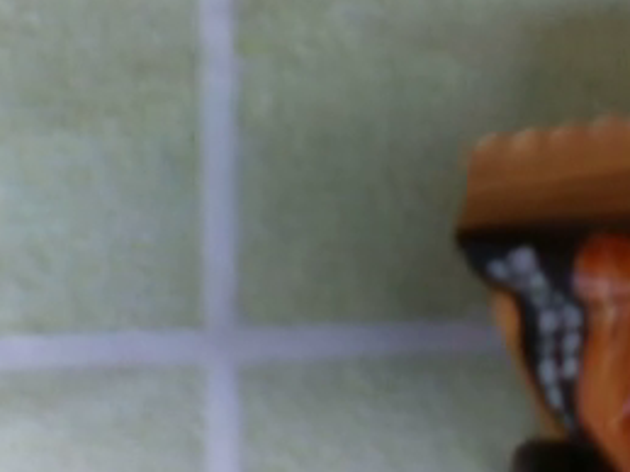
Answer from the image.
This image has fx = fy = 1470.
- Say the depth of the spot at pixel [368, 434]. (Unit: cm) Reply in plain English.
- The distance between the lens and the spot at pixel [368, 434] is 13.6 centimeters.
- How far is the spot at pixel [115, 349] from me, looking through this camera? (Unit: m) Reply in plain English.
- The distance from the camera to the spot at pixel [115, 349] is 0.134 meters.
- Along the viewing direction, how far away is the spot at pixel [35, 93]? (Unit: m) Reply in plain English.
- Measured from the camera, the spot at pixel [35, 93] is 0.136 meters away.
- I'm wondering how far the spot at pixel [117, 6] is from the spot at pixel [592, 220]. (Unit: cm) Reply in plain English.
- Measured in 3D, the distance from the spot at pixel [592, 220] to the spot at pixel [117, 6] is 5.0 centimeters.
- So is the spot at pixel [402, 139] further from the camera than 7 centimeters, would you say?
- yes
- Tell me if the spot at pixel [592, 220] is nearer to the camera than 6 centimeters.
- no
